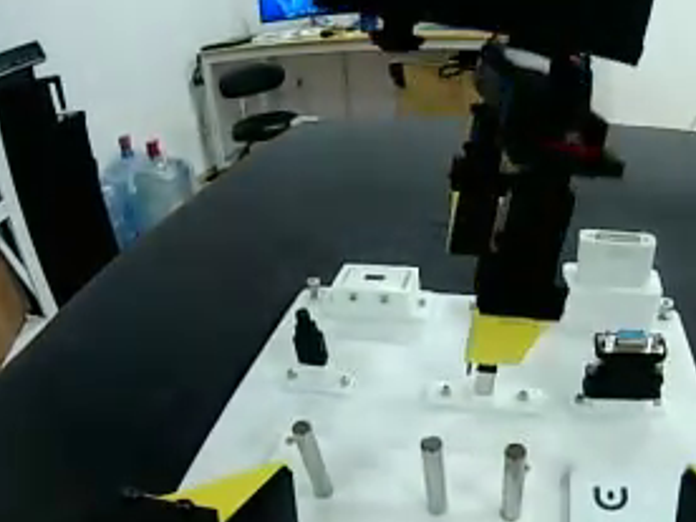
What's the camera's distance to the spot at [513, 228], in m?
about 0.152 m
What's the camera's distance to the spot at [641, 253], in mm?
about 264 mm
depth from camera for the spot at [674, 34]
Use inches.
about 93.8 in
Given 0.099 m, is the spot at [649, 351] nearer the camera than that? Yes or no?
no
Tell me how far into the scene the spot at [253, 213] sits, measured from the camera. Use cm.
about 53.6 cm
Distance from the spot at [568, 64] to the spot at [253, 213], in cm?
about 42.3 cm
